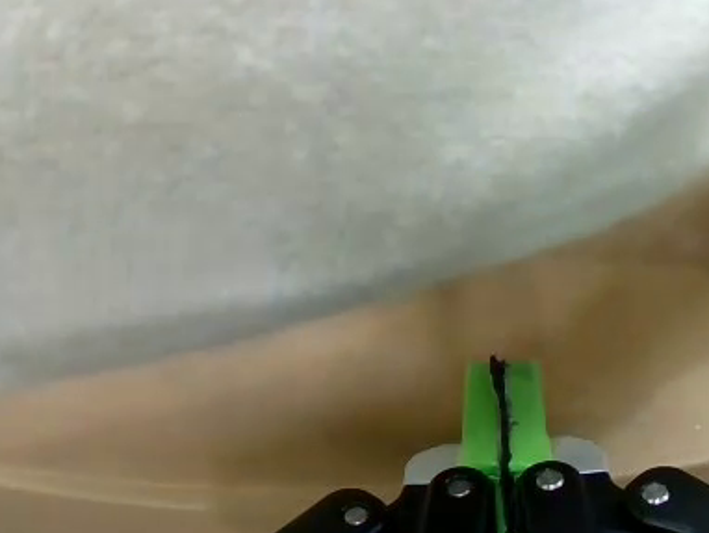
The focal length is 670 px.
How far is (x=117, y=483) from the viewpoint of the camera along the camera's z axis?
0.166m

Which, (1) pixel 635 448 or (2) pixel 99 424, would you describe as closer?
(1) pixel 635 448

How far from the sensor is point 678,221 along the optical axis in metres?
0.199

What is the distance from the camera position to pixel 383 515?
0.101 meters

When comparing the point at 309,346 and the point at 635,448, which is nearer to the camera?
the point at 635,448

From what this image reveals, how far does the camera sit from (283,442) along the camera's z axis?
16.9cm

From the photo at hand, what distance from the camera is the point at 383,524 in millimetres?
99

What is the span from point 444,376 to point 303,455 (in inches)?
1.68

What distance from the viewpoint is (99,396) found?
0.183 meters

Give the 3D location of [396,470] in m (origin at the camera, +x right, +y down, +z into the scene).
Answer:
(0.009, 0.050, 0.159)

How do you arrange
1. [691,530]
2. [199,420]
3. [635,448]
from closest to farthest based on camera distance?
[691,530]
[635,448]
[199,420]

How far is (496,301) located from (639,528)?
0.103m

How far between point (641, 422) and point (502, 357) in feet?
0.136

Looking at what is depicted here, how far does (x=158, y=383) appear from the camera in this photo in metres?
0.185

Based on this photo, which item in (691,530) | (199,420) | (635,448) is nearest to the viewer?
(691,530)

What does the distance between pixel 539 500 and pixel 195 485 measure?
9.8 cm

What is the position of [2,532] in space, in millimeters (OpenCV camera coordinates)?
(-131, 98, 211)

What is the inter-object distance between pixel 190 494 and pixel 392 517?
0.080 m

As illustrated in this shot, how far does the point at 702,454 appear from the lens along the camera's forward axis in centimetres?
15.0

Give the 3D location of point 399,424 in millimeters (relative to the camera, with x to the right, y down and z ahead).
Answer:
(11, 40, 168)

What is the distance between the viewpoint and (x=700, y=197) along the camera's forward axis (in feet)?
0.670

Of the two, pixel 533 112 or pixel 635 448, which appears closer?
pixel 533 112

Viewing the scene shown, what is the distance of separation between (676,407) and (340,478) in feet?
0.289
